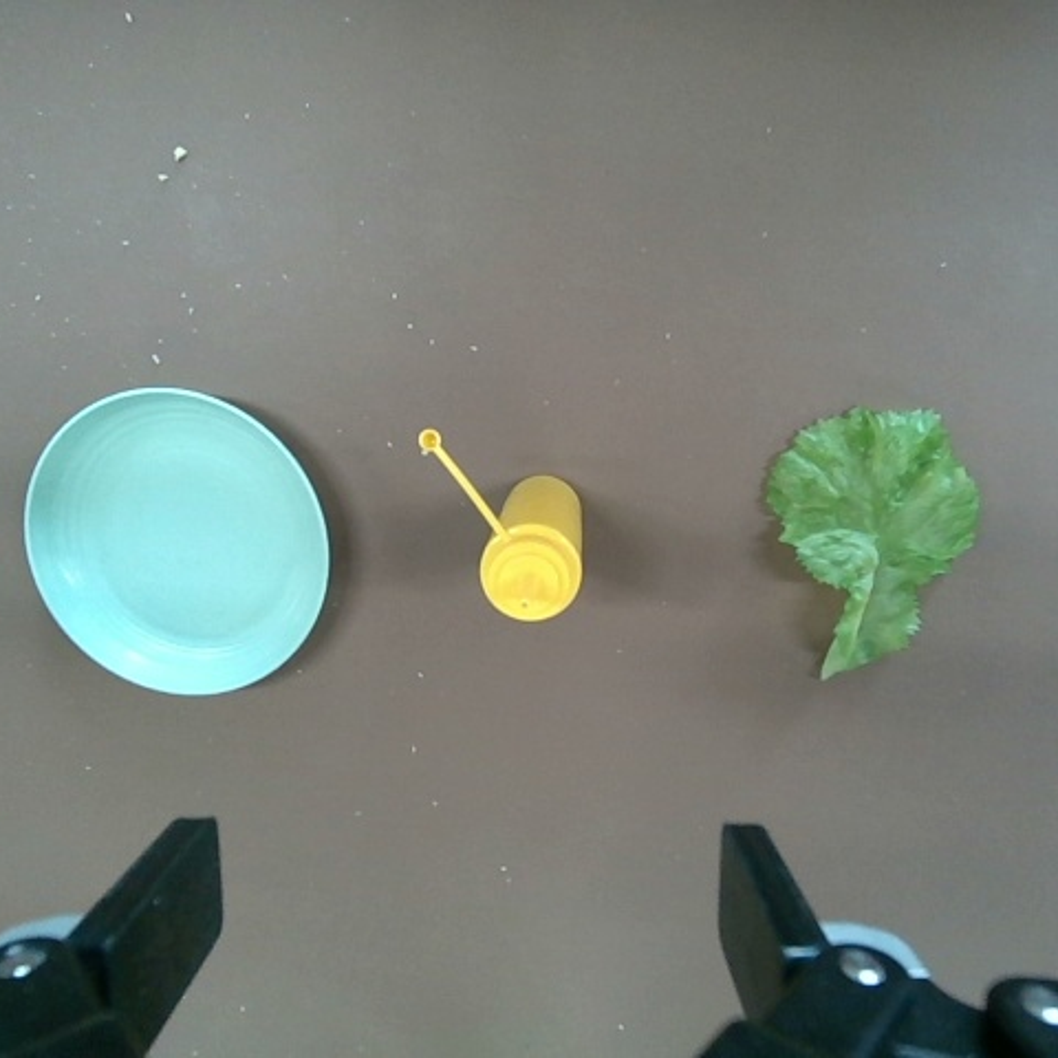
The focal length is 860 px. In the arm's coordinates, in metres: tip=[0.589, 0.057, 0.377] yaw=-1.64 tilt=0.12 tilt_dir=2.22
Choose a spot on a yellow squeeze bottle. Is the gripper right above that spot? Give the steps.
Yellow squeeze bottle: at (532, 563)
Where the gripper would land: (549, 567)
Gap right in the image ≈ -0.008 m
Gap up in the image ≈ 0.002 m
Image right, in the arm's axes = (cos(yaw), sin(yaw)) = (cos(-1.64), sin(-1.64)) = (-0.069, -0.998)
Image up, in the arm's axes = (-sin(yaw), cos(yaw)) = (0.998, -0.069)
Move = gap right × image right + gap up × image up = -0.008 × (-0.069, -0.998) + 0.002 × (0.998, -0.069) = (0.003, 0.008) m
Goal = tip + move = (0.589, 0.057) + (0.003, 0.008) = (0.592, 0.065) m
Distance to move = √(0.003² + 0.008²) = 0.009 m
Lined up (within 0.02 m)? 0.009 < 0.02, so yes
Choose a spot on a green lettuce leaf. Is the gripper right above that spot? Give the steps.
Green lettuce leaf: at (873, 501)
Where the gripper would land: (549, 567)
Gap right in the image ≈ 0.186 m
Gap up in the image ≈ 0.008 m
Image right, in the arm's axes = (cos(yaw), sin(yaw)) = (cos(-1.64), sin(-1.64)) = (-0.069, -0.998)
Image up, in the arm's axes = (-sin(yaw), cos(yaw)) = (0.998, -0.069)
Move = gap right × image right + gap up × image up = 0.186 × (-0.069, -0.998) + 0.008 × (0.998, -0.069) = (-0.005, -0.186) m
Goal = tip + move = (0.589, 0.057) + (-0.005, -0.186) = (0.584, -0.129) m
Distance to move = √((-0.005)² + (-0.186)²) = 0.186 m
Lined up (within 0.02 m)? 0.186 ≥ 0.02, so no
